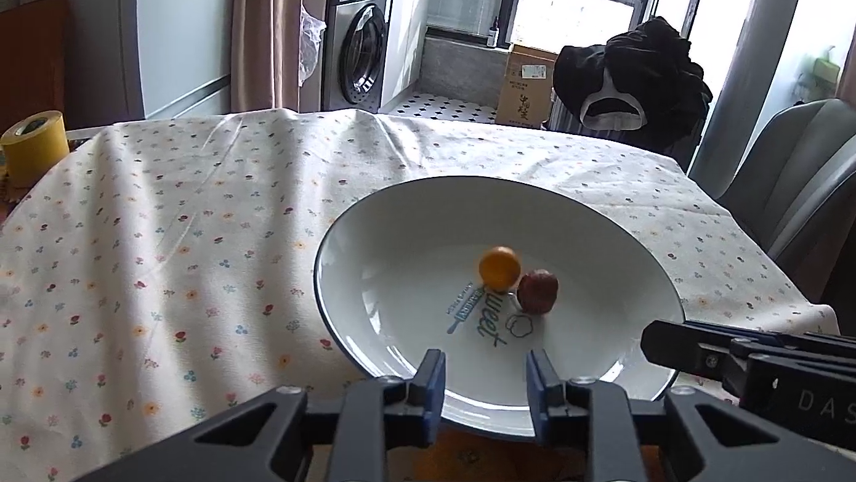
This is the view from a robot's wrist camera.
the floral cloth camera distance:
0.253 m
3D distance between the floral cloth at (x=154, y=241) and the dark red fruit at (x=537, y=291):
0.257 m
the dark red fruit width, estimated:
0.024 m
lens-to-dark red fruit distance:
0.259 m
